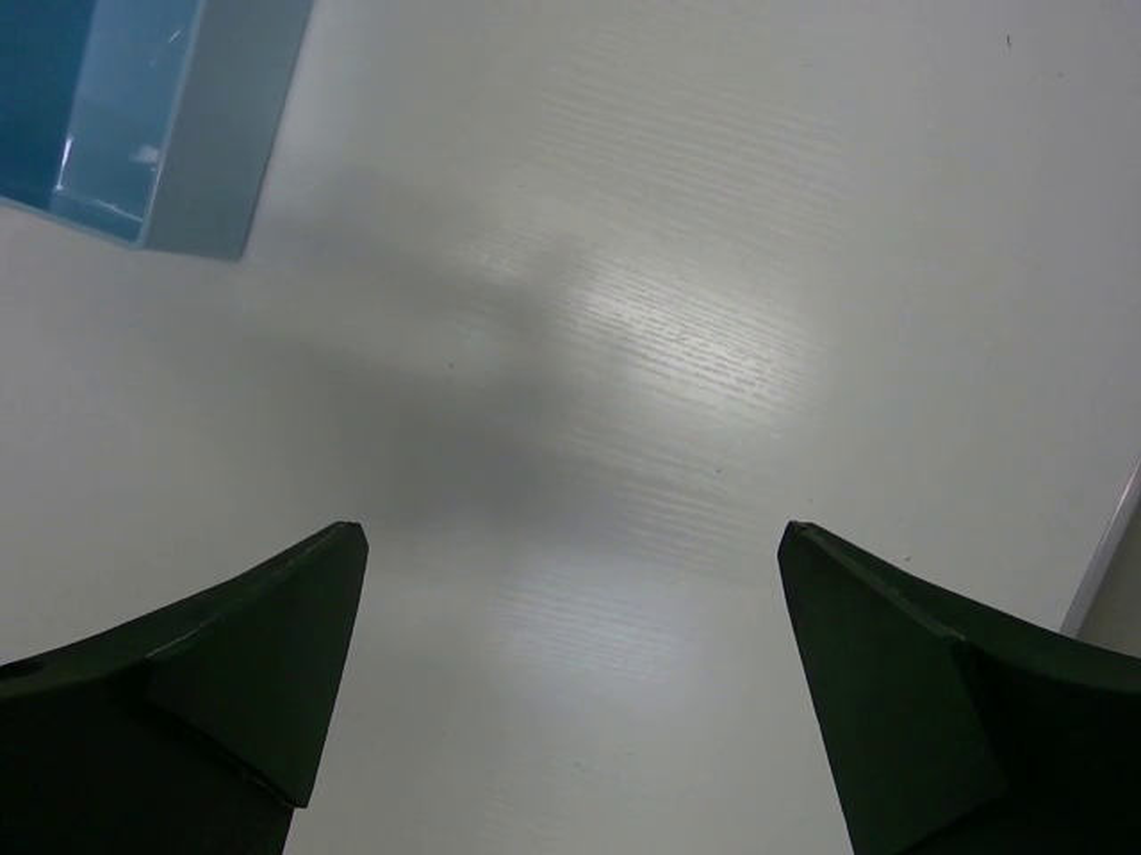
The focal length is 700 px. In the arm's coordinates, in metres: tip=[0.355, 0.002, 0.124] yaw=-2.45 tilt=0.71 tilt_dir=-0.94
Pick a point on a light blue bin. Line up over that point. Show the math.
Light blue bin: pixel (139, 105)
Going straight down, the gripper lands at: (555, 439)
Error right in the picture ≈ -0.149 m
Error up in the picture ≈ 0.126 m
Picture right, in the arm's axes = (cos(yaw), sin(yaw)) = (cos(-2.45), sin(-2.45)) = (-0.770, -0.638)
Picture up, in the arm's axes = (-sin(yaw), cos(yaw)) = (0.638, -0.770)
Move = error right × picture right + error up × picture up = -0.149 × (-0.770, -0.638) + 0.126 × (0.638, -0.770) = (0.195, -0.002) m
Target = tip + move = (0.355, 0.002) + (0.195, -0.002) = (0.550, 0.000) m
Length of the move = √(0.195² + (-0.002)²) = 0.195 m
Already lined up (within 0.02 m)? 0.195 ≥ 0.02, so no
